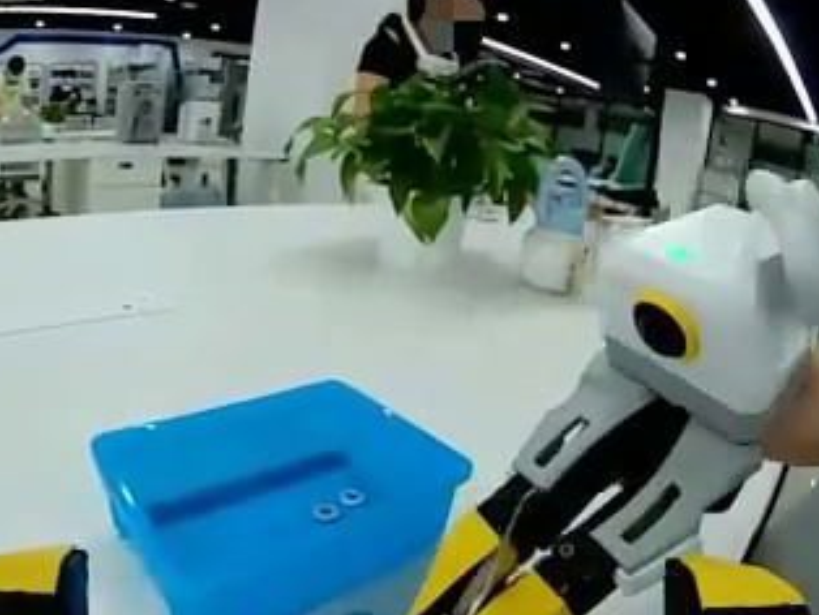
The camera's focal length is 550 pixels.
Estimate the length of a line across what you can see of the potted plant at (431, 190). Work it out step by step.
Actual size ~ 26.4 cm
Opposite edges: (403, 83), (447, 249)
Size in pixels = sqrt((447 - 403)**2 + (249 - 83)**2) = 172 px
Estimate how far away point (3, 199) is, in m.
3.745
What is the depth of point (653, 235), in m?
0.165
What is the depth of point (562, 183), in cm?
79.1
